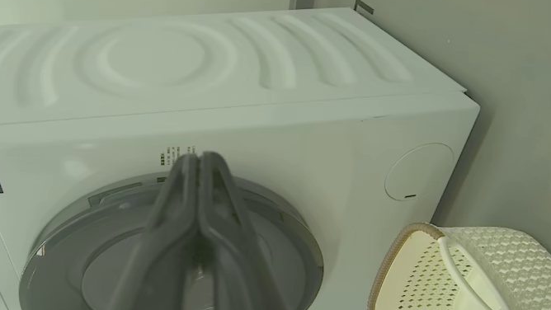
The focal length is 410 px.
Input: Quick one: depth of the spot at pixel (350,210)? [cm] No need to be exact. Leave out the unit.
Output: 67
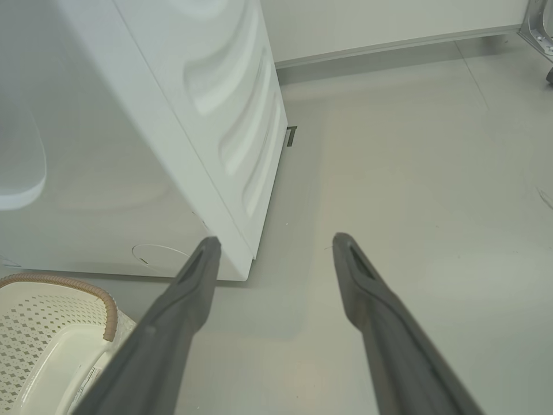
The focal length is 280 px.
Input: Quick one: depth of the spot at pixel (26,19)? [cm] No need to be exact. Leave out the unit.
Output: 17
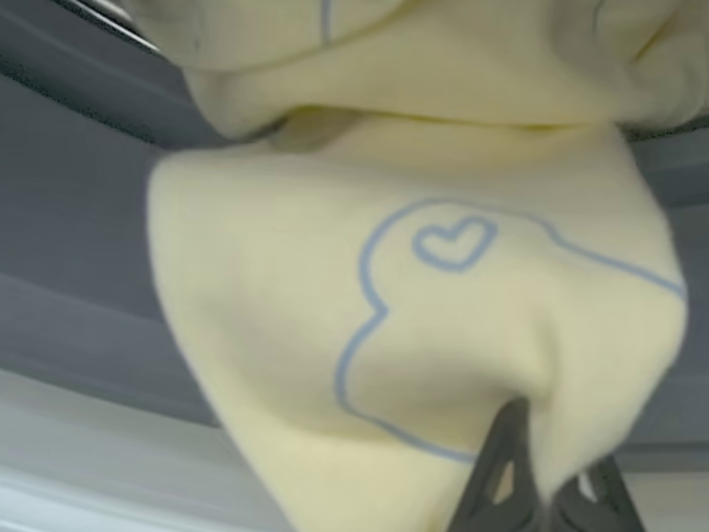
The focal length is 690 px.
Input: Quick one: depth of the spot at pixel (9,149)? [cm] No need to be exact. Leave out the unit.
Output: 13
